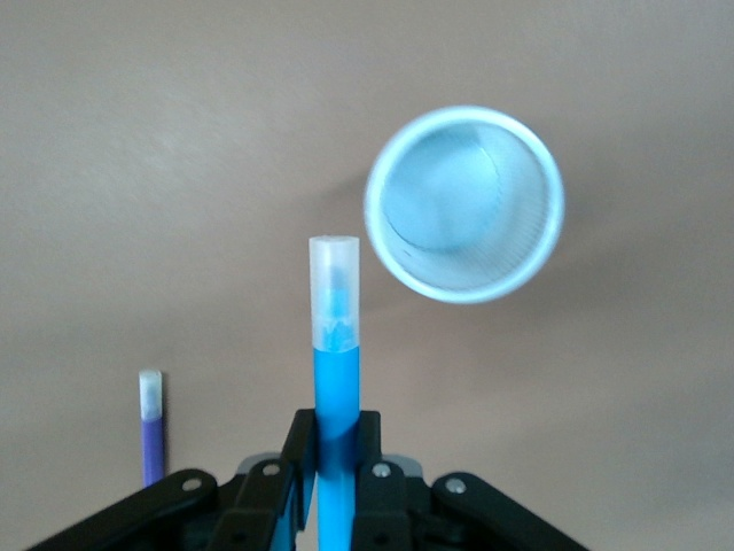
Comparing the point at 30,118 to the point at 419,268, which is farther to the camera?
the point at 30,118

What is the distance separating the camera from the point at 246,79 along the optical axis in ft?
0.937

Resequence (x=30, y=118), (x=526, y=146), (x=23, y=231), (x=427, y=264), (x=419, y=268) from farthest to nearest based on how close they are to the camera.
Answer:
(x=23, y=231) → (x=30, y=118) → (x=427, y=264) → (x=419, y=268) → (x=526, y=146)

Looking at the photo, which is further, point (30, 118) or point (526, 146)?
point (30, 118)

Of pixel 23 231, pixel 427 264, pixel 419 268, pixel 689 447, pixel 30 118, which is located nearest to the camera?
pixel 419 268

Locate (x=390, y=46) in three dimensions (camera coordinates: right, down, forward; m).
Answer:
(0.013, -0.146, 0.279)

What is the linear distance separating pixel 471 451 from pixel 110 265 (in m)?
0.310

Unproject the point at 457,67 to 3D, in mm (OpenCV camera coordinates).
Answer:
(55, -134, 281)

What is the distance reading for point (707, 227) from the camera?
0.304 metres

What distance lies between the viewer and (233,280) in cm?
32.1

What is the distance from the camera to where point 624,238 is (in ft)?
1.009

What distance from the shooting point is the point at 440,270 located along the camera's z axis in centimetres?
26.2

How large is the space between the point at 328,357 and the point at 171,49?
0.250m

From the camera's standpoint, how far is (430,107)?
0.944 feet

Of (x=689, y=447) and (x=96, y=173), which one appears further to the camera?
(x=689, y=447)

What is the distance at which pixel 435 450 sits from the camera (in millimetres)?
356

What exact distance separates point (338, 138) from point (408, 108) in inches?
1.95

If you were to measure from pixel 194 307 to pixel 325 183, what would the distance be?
13.4cm

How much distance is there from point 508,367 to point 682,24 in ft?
0.818

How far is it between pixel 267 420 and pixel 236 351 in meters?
0.062

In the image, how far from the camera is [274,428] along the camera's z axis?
0.353m

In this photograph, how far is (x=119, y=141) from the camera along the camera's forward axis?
0.298 meters

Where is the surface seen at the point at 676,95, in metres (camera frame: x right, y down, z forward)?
(0.197, -0.117, 0.283)
